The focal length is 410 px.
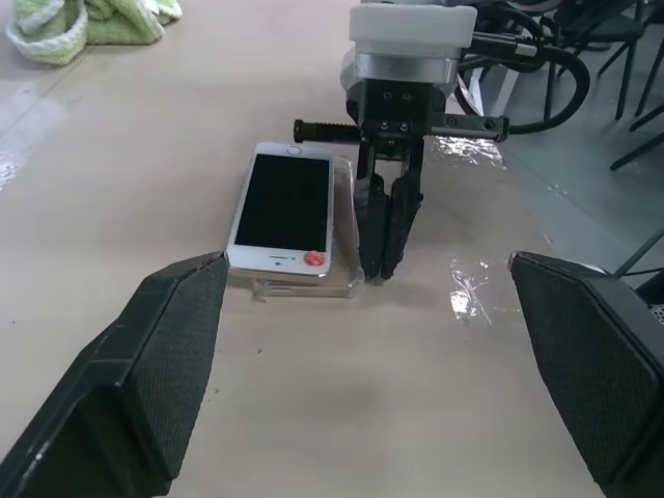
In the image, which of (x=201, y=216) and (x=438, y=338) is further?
(x=201, y=216)

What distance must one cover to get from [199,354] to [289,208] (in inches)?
6.52

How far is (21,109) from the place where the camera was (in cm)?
31.5

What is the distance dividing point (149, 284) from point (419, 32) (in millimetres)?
139

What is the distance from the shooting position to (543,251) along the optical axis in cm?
24.6

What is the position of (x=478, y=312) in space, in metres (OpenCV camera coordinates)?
(0.076, 0.033, 0.211)

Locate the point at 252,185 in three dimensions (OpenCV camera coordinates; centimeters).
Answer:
(-4.8, -3.9, 25.1)

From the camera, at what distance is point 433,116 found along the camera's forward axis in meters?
0.192

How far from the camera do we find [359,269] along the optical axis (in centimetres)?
22.8

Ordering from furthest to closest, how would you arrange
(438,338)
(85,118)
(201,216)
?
(85,118) > (201,216) > (438,338)

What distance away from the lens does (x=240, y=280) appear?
0.718 feet

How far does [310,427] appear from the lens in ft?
0.541

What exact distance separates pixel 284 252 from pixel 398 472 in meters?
0.116

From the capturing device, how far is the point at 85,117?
12.37 inches

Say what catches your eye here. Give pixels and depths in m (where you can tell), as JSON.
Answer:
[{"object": "white smartphone", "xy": [282, 211], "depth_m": 0.237}, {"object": "clear plastic phone case", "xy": [348, 272]}]

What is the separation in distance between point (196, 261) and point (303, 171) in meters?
0.182

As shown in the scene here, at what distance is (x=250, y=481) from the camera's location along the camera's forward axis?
14.9 cm

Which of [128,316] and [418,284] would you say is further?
[418,284]
